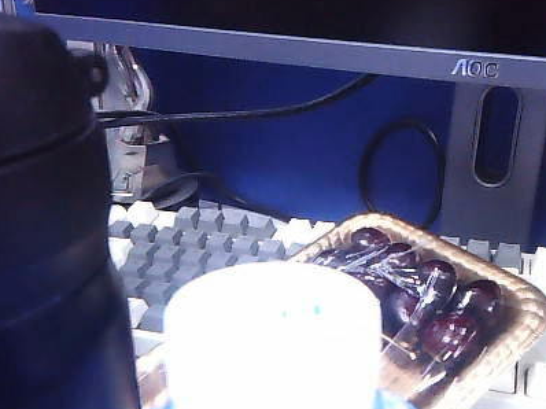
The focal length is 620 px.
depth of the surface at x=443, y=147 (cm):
46.7
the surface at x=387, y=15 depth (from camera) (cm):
33.5
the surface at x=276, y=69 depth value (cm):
50.1
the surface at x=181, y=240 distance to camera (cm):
42.8
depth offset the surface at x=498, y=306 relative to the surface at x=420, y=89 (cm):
-16.4
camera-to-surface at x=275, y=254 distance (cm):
41.3
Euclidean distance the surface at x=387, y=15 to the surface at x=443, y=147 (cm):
15.9
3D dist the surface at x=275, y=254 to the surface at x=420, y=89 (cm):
16.9
